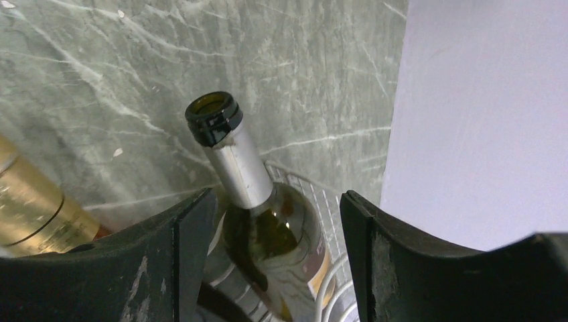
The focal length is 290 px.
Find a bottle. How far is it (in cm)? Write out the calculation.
Pixel: (272, 236)
Opposite edges: (222, 233), (287, 185)
Size in the image = sqrt((287 - 222)^2 + (233 - 185)^2) = 81 px
Real size ≈ 5.9 cm
Depth = focal length * real size / size in the image = 290 * 5.9 / 81 = 21.1 cm
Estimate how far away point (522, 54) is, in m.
0.307
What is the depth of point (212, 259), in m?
0.240
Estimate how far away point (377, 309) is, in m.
0.087
